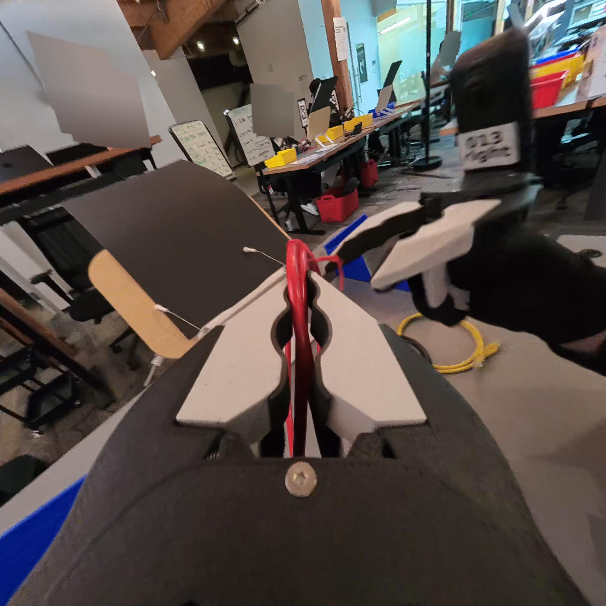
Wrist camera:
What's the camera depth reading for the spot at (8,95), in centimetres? 281.7
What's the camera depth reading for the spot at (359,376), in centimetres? 7.5
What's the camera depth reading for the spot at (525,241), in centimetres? 18.4
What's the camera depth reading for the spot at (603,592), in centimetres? 23.0
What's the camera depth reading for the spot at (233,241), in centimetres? 51.2
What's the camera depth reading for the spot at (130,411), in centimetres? 6.6
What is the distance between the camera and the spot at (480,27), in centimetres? 476.0
